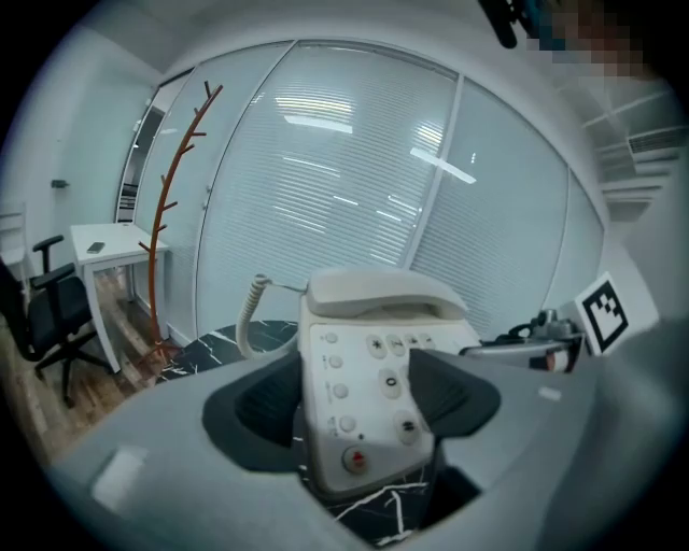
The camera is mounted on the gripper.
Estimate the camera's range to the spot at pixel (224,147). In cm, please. 65.3 cm
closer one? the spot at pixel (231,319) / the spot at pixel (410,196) the spot at pixel (410,196)
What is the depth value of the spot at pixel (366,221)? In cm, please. 72.9 cm
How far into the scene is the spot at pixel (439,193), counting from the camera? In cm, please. 68.5 cm
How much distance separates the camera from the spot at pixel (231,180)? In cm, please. 69.7 cm
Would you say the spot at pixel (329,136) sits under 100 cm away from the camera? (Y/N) Y
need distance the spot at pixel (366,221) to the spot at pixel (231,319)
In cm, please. 94.6 cm
